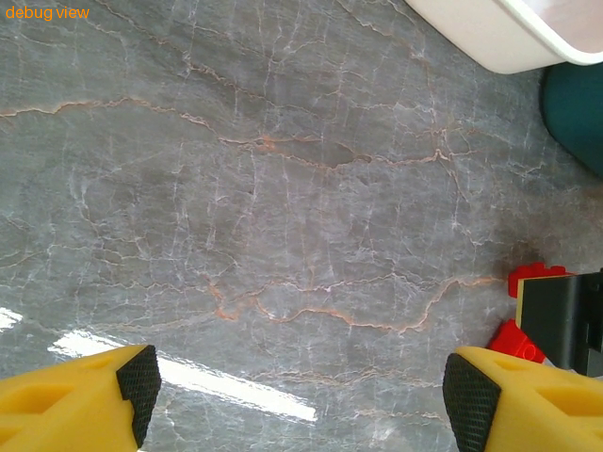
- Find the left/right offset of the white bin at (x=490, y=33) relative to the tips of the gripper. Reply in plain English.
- Relative to the jaws, the side-to-side position of the white bin at (x=490, y=33) is 11.1 cm right.
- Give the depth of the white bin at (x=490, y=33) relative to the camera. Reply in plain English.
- The white bin at (x=490, y=33) lies at roughly 21.8 cm from the camera.
